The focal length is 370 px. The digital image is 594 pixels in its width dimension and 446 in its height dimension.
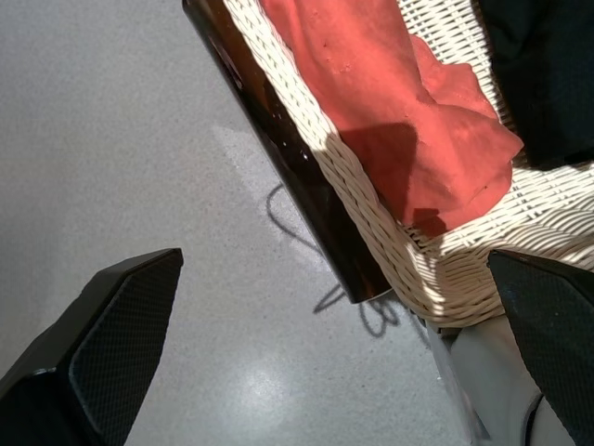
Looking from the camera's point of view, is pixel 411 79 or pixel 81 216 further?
pixel 81 216

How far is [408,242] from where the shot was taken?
24.7 centimetres

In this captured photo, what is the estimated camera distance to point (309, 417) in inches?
26.48

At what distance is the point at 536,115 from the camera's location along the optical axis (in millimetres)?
232

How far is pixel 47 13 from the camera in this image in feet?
2.383

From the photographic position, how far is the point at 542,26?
8.90 inches

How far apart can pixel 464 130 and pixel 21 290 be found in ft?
3.057

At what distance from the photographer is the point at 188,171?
2.262 ft

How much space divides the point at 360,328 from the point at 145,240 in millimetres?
446

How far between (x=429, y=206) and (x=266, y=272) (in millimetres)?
483

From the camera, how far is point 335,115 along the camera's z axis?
0.230 metres

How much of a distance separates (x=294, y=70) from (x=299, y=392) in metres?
0.604

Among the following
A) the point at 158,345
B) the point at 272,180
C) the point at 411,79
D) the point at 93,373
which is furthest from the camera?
the point at 272,180

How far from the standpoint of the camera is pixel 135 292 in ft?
0.277

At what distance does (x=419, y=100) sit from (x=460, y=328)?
5.53 inches

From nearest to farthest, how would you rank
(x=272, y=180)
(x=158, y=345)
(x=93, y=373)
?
(x=93, y=373) < (x=158, y=345) < (x=272, y=180)

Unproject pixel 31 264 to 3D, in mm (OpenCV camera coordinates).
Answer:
(-572, 83, 781)

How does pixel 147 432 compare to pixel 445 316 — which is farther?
pixel 147 432

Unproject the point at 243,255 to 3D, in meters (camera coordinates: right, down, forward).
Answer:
(-0.095, 0.056, 0.680)

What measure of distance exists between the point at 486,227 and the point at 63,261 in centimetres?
80.6

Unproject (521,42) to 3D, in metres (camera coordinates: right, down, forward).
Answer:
(0.152, -0.123, 0.241)

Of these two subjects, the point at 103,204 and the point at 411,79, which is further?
the point at 103,204

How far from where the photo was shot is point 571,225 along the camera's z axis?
9.69 inches
